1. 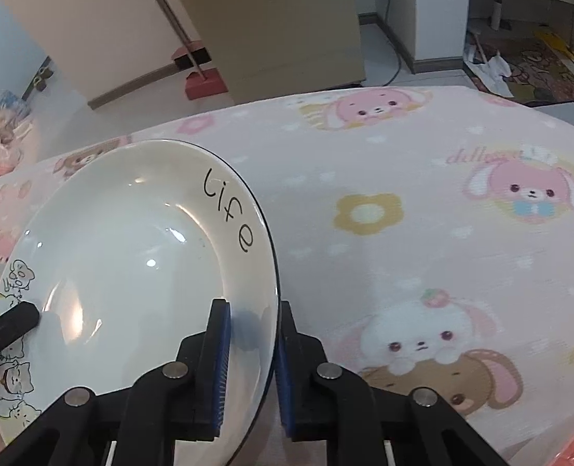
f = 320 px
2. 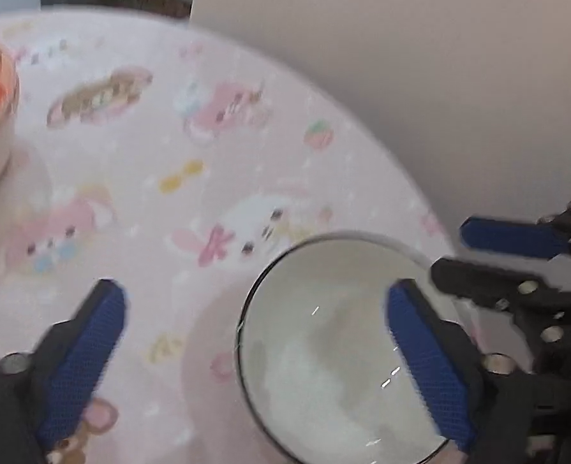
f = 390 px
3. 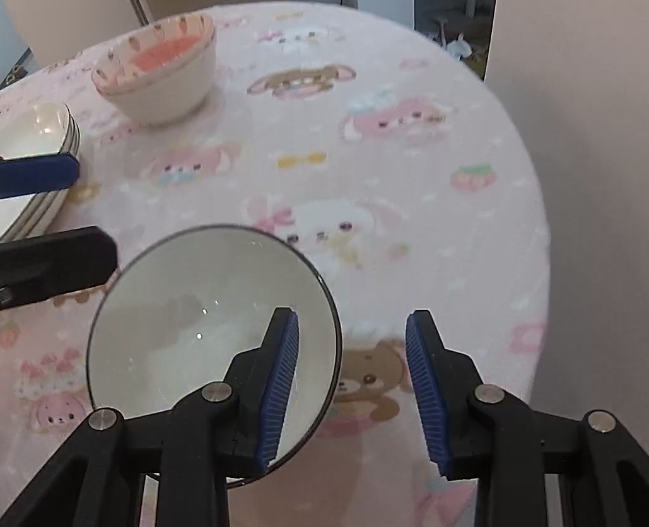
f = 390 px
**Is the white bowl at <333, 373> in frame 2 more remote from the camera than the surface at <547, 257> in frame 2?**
yes

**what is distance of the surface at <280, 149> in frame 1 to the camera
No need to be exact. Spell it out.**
eighteen centimetres

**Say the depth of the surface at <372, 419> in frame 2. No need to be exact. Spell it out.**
nineteen centimetres

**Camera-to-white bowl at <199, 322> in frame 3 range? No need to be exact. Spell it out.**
twenty centimetres

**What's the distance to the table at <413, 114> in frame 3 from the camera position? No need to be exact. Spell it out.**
twenty-eight centimetres

